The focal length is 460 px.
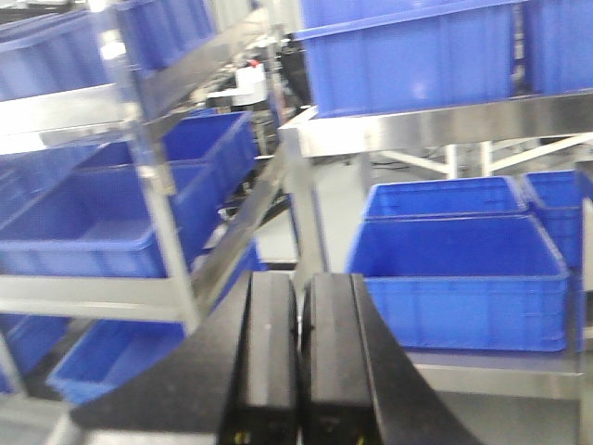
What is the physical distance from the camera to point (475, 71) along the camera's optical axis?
73.3 cm

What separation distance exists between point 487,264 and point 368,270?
11.71 inches

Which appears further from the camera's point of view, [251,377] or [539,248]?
[539,248]

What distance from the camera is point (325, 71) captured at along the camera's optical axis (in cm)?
79.6

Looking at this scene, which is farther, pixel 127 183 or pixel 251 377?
pixel 127 183

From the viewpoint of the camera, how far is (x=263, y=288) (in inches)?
4.15

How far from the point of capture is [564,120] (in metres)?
0.677

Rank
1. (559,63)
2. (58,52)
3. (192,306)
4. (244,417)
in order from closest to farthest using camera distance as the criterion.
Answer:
(244,417) < (559,63) < (58,52) < (192,306)

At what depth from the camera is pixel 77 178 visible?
1.372 m

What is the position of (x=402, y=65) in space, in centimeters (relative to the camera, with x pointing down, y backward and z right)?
(-22.7, -75.9, 19.3)

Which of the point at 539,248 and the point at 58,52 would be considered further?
the point at 539,248

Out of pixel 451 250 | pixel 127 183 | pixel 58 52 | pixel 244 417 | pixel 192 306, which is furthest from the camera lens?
pixel 127 183

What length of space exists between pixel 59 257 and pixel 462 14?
37.66 inches

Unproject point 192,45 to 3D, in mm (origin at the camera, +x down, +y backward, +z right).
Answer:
(-373, -1090, -224)

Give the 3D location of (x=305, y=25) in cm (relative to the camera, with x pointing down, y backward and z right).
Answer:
(-30.2, -78.0, 3.2)

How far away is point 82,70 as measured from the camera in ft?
2.989

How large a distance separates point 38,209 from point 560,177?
57.27 inches

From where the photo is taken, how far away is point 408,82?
766 millimetres

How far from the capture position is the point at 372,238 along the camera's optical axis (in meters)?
1.245

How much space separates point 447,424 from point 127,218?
1.403m

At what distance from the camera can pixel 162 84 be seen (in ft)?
3.066

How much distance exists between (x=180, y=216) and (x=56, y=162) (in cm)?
95.4

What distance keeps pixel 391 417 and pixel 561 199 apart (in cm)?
147.4
